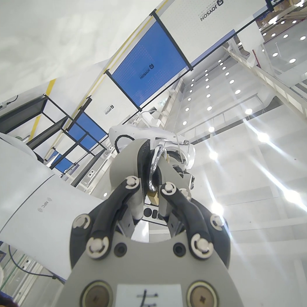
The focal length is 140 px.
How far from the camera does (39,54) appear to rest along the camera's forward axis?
0.211 metres

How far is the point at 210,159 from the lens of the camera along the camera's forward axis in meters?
8.960

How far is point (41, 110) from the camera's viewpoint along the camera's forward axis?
2.014 m

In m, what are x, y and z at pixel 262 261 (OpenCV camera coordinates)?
(4.281, 4.240, 5.012)

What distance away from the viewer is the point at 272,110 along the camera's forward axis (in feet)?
25.308

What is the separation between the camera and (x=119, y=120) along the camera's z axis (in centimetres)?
420.9

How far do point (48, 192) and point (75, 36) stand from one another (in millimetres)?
377

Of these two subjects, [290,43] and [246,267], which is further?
[290,43]

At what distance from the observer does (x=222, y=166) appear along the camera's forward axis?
8.365m

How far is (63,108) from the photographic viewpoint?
2.962m

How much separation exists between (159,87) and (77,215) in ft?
10.381

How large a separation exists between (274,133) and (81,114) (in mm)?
9307

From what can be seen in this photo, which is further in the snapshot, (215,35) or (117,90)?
(117,90)

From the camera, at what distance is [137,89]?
3.226m

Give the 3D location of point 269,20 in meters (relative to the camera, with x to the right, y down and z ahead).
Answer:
(7.813, -8.955, 8.223)

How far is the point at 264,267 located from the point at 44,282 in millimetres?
7732

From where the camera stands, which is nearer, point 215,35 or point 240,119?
point 215,35

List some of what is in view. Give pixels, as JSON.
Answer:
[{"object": "silver shackle", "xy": [154, 165]}, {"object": "lock", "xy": [153, 195]}]
